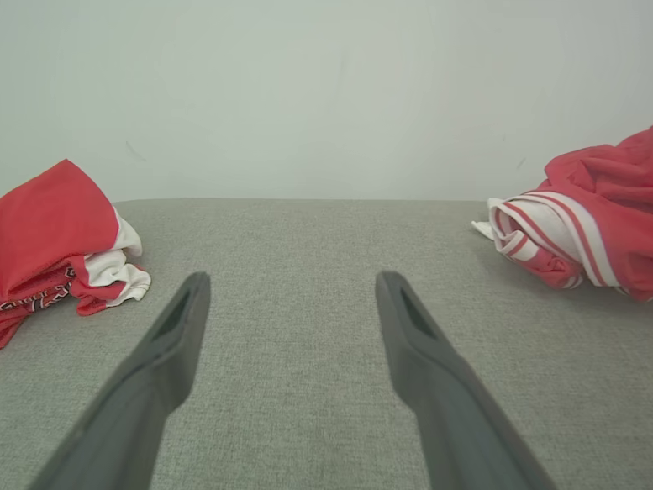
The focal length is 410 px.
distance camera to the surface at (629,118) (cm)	60
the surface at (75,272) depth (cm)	27
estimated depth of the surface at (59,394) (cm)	22
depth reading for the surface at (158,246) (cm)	36
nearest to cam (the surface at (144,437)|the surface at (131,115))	surface at (144,437)
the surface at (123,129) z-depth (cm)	59
